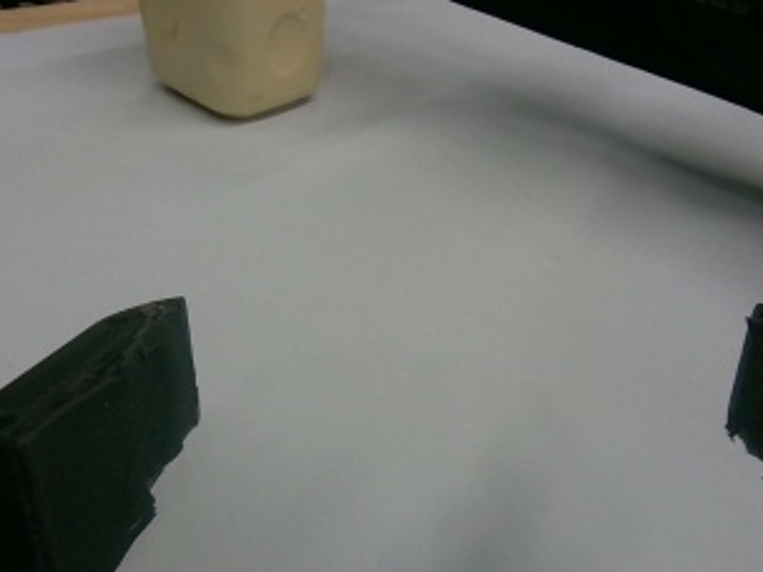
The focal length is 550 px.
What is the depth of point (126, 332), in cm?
7.4
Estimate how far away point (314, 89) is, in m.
0.37
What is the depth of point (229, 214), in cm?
25.3
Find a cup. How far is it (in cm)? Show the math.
Pixel: (237, 56)
Edges: (151, 60), (320, 60)
Size in the image = 320 - 151 = 169 px
Physical size ≈ 9.6 cm
Depth = focal length · physical size / size in the image = 550 · 9.6 / 169 = 31.2 cm
